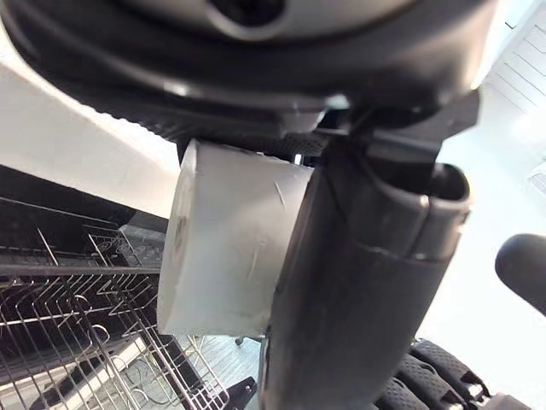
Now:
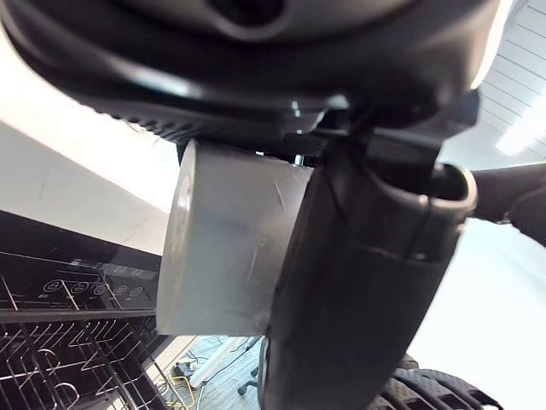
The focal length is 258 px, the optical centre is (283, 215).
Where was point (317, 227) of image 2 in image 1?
on the gripper
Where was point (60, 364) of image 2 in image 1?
[91, 308]
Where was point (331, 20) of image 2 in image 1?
on the gripper
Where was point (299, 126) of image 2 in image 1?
on the gripper
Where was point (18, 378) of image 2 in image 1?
[56, 319]
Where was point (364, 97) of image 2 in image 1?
on the gripper
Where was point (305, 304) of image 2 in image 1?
on the gripper
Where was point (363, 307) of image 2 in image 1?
on the gripper
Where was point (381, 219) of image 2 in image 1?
on the gripper
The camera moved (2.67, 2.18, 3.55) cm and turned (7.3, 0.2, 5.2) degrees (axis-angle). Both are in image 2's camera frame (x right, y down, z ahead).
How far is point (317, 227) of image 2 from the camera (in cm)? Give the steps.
Match in image 1: it moves with the camera, so can't triangulate
Estimated depth ≈ 6.1 cm
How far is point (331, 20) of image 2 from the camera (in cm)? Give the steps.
Match in image 1: it moves with the camera, so can't triangulate
Estimated depth ≈ 4.4 cm
